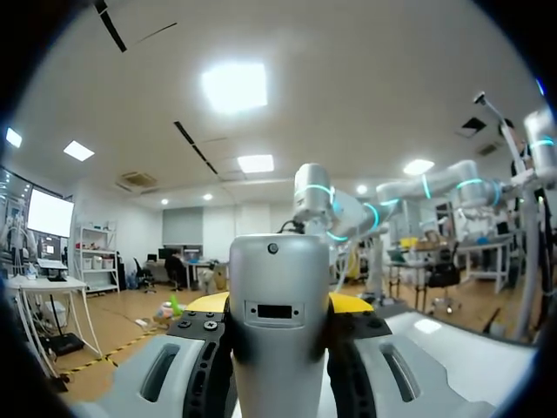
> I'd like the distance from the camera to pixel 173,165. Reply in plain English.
It's about 2.9 m away.
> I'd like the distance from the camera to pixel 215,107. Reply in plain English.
It's about 1.7 m away.
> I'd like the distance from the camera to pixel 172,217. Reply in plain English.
It's about 5.0 m away.
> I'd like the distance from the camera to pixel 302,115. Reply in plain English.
It's about 2.1 m away.
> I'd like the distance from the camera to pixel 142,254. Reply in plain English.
It's about 4.2 m away.
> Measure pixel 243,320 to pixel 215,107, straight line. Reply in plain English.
Close to 2.1 m.
